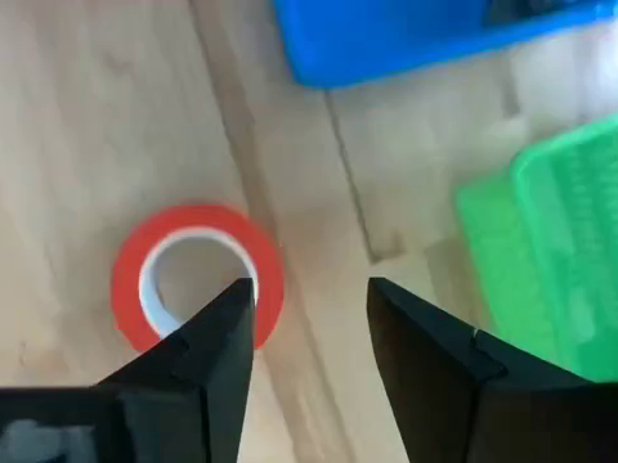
How much distance separates the camera from the spot at pixel <404, 409> (inches)? Leave out the unit. 3.7
Which is nearer in depth, the spot at pixel <577, 390> or the spot at pixel <182, 71>? spot at pixel <577, 390>
Seen from the camera, which is farther off, the spot at pixel <313, 368> or the spot at pixel <264, 256>? spot at pixel <313, 368>
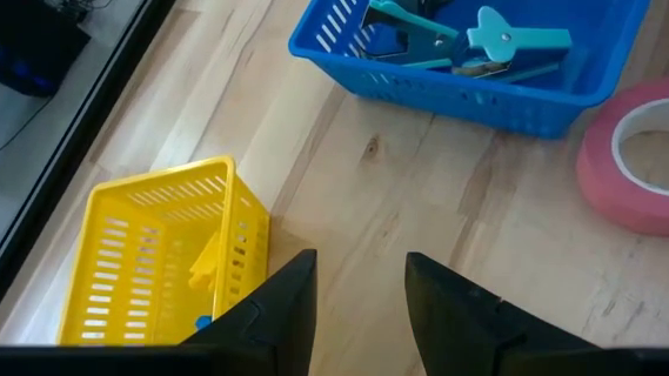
How much distance separates the camera from the spot at pixel <448, 337> (inches)? Leave out the unit. 3.0
Which is nearer in depth, the spot at pixel <47, 180> or the spot at pixel <481, 118>? spot at pixel <481, 118>
Seen from the camera, which is farther off, the spot at pixel <604, 37> or the spot at pixel <196, 308>? spot at pixel <196, 308>
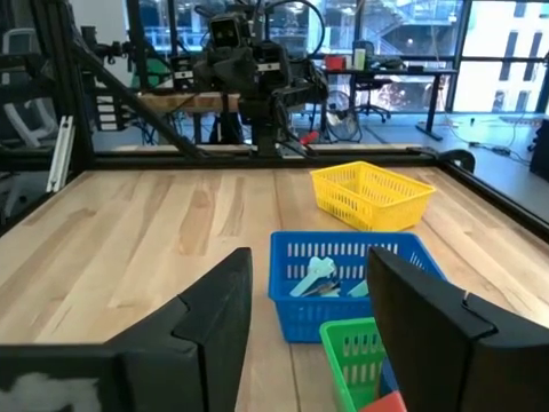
How much distance separates the camera from the spot at pixel <419, 74> (inches)? Leave out the unit. 148.4
Which is nearer in depth, the spot at pixel <363, 300> or the spot at pixel <365, 68>? spot at pixel <363, 300>
Seen from the camera, which is farther off, the spot at pixel <528, 169> or the spot at pixel <402, 110>? spot at pixel <402, 110>
